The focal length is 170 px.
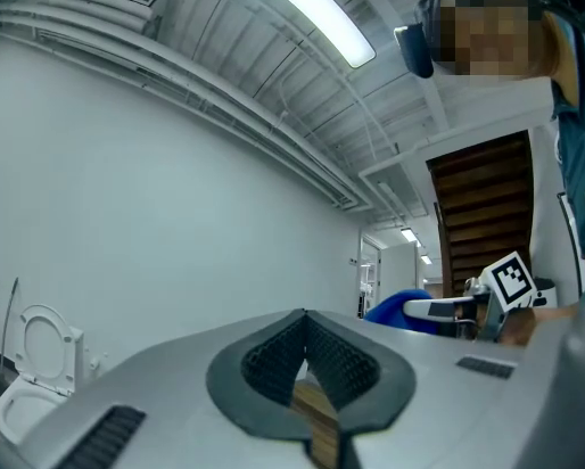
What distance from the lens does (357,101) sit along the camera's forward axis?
124.2cm

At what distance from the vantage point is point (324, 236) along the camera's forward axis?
2.102m

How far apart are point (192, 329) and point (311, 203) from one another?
1.728 metres

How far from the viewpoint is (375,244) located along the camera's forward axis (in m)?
2.914

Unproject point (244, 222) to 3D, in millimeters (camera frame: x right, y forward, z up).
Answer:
(-426, 1488, 103)

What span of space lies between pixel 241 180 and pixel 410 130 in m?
1.774

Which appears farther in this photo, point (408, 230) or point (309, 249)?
point (408, 230)

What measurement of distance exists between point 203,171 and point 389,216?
2.822m

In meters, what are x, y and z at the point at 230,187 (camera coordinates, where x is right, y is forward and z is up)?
(-0.552, 1.450, 0.414)

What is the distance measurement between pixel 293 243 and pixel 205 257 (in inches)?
33.95

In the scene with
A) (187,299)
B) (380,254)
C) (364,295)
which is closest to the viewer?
(187,299)

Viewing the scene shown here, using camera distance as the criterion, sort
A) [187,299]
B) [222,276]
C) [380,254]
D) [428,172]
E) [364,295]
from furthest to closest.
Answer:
[380,254], [364,295], [428,172], [222,276], [187,299]

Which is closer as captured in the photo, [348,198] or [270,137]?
[270,137]

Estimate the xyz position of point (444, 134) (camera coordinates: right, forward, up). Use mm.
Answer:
(1323, 1043, 867)

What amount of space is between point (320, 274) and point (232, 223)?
112.9 centimetres

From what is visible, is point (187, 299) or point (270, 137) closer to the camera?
point (187, 299)

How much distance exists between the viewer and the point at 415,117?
1.216m

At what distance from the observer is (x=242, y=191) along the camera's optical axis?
151.8 cm

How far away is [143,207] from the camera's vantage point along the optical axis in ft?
3.329

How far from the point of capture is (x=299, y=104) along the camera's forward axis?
1387 mm

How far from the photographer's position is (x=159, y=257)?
1.049 meters

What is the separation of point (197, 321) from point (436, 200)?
3.012 m

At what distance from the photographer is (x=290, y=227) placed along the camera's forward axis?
179.7 centimetres
